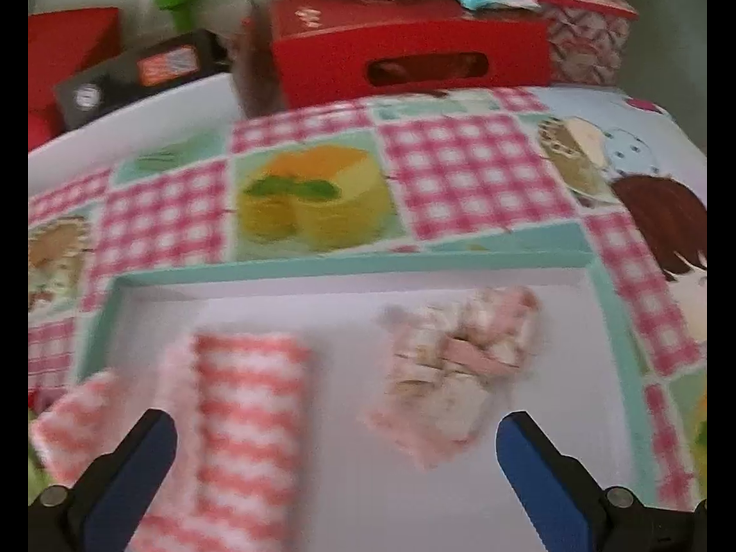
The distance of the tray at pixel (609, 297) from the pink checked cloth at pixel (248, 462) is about 20.2 centimeters.
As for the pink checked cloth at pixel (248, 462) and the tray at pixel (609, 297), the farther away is the tray.
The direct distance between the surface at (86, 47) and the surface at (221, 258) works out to 41.0 centimeters.
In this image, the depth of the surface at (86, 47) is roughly 35.3 centimeters.
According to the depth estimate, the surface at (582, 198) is 25.7 centimeters from the camera.
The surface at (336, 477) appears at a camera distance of 16.8 centimeters.
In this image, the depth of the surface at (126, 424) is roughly 15.6 centimeters.
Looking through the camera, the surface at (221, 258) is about 24.8 centimeters away.
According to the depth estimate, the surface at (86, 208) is 28.8 centimeters from the camera.
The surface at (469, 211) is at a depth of 25.5 centimeters.
